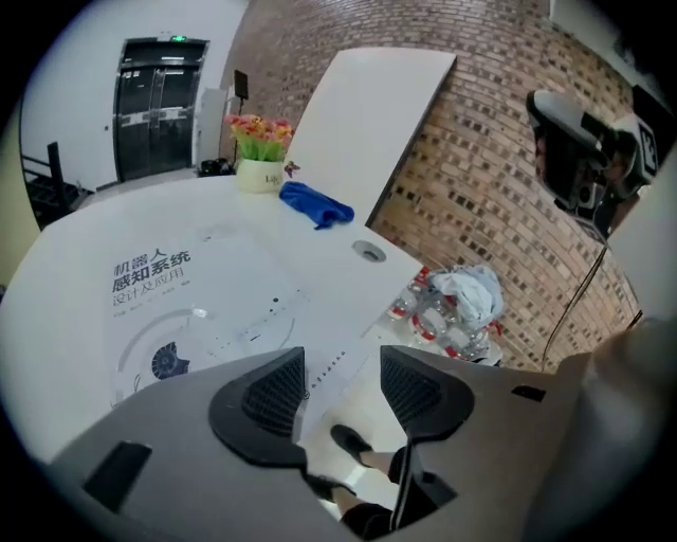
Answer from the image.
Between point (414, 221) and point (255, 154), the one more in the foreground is point (255, 154).
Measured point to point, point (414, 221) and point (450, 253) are 30.9 cm apart.
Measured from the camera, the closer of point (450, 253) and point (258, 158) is point (258, 158).
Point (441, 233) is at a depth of 89.2 cm.
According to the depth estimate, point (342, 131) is 80.3 cm from the camera.
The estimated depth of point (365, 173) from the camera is 78.7 cm.
